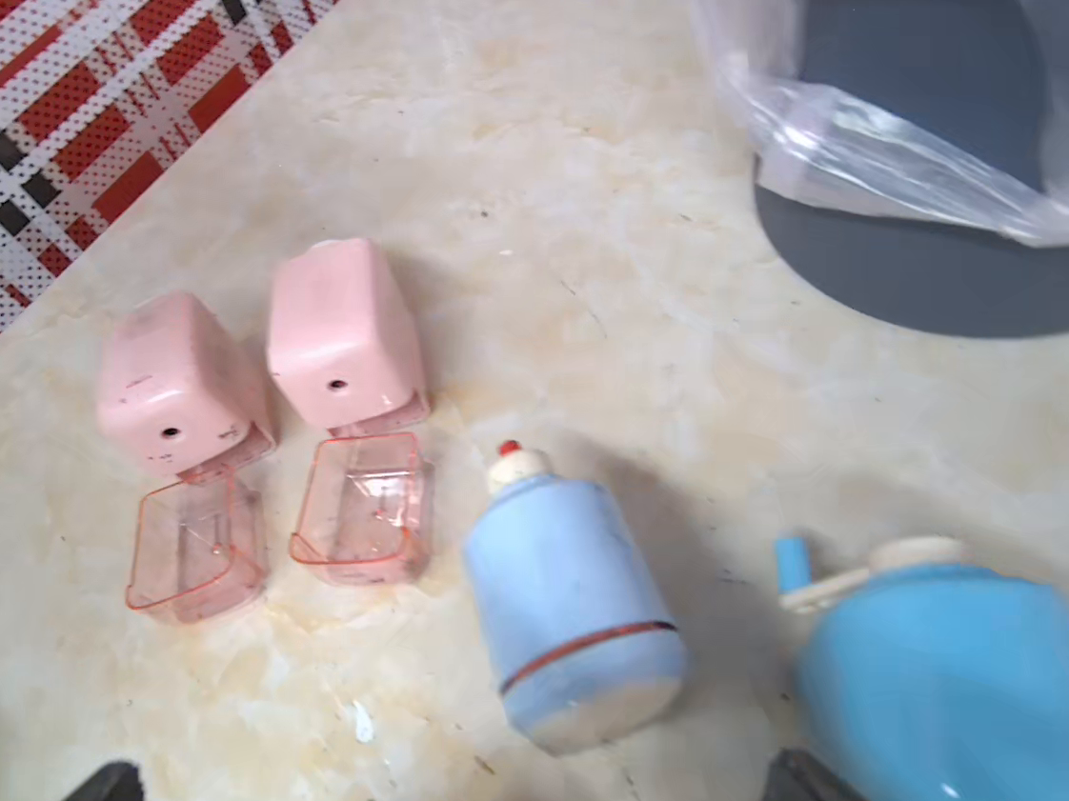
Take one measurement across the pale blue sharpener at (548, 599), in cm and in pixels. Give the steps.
Actual size ≈ 5.2 cm
Opposite edges: (481, 624), (646, 564)
Apparent size = √((646 − 481)² + (624 − 564)²) = 176 px
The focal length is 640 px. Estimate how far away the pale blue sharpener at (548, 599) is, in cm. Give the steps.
Depth = focal length × actual size ÷ apparent size = 640 × 5.2 ÷ 176 = 18.9 cm
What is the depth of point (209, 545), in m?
0.338
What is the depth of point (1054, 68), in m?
0.168
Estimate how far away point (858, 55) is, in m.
0.204
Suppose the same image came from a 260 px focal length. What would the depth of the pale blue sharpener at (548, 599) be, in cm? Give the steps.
Depth = focal length × actual size ÷ apparent size = 260 × 5.2 ÷ 176 = 7.7 cm
